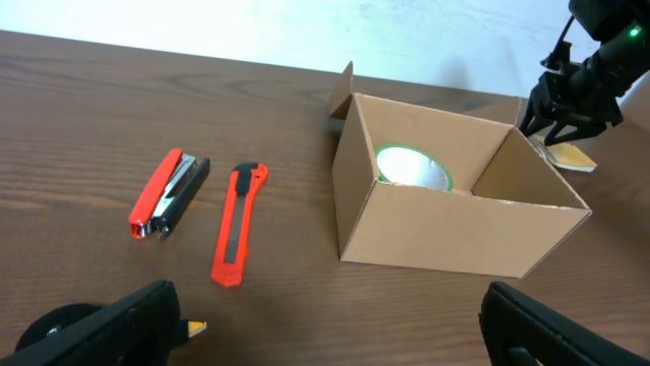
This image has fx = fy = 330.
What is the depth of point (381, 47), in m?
0.607
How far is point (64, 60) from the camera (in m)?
0.439
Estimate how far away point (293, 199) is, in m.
0.340
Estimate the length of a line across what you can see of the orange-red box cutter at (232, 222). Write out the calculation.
True size ≈ 2.5 cm
Edge pixels: (221, 220), (249, 226)
Size in pixels = sqrt((249 - 221)^2 + (226 - 220)^2) = 29 px
